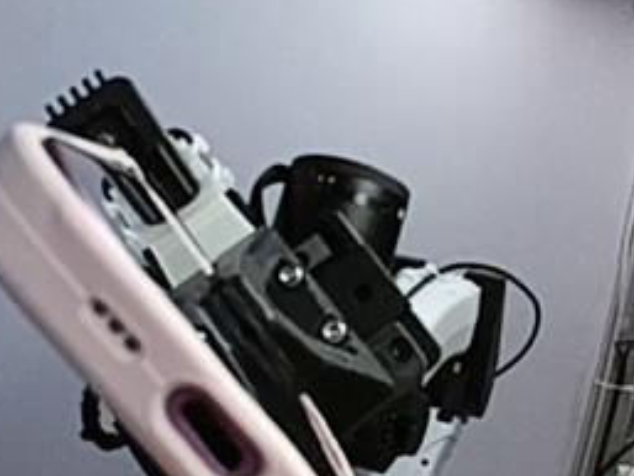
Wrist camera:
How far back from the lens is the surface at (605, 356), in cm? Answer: The surface at (605, 356) sits about 80.1 cm away.
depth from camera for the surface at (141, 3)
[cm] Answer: Close to 75.6 cm.
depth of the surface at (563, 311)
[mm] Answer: 806 mm, roughly.
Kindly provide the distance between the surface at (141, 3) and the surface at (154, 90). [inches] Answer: Roughly 3.3 in in a straight line.
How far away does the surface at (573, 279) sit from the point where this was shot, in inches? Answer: The surface at (573, 279) sits about 31.6 in away.
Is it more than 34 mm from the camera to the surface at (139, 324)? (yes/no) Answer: Yes
